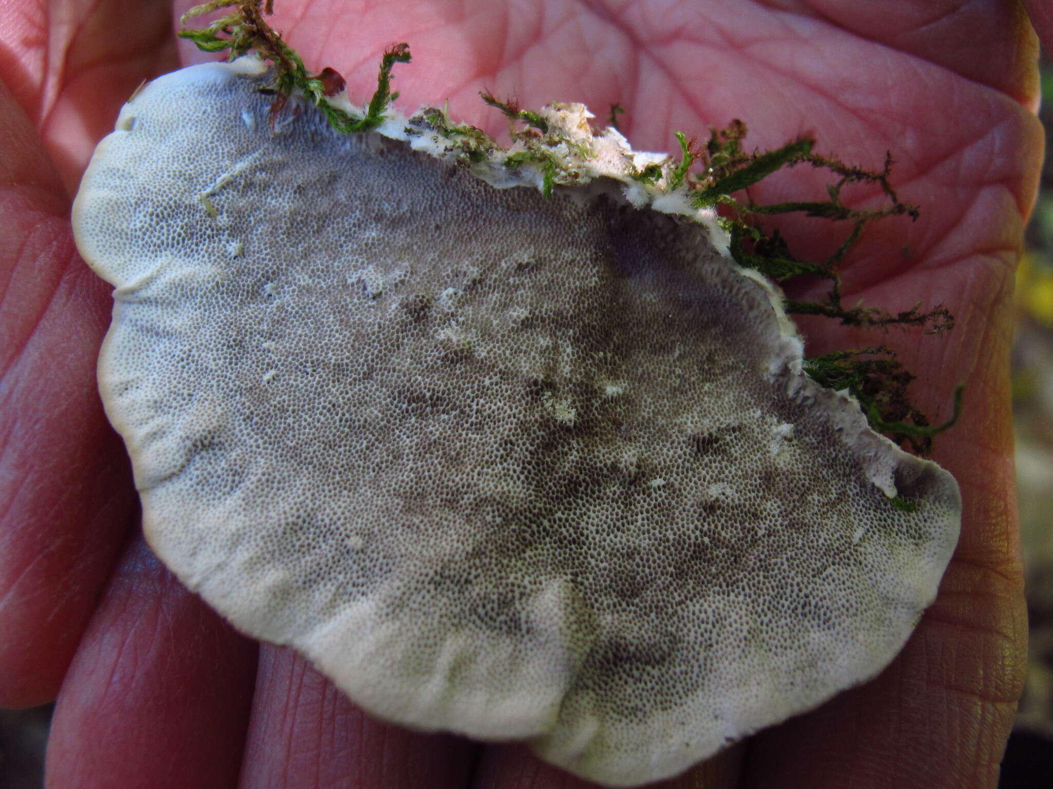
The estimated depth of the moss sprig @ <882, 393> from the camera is 7.1 centimetres.
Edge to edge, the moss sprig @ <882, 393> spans 0.6 centimetres.
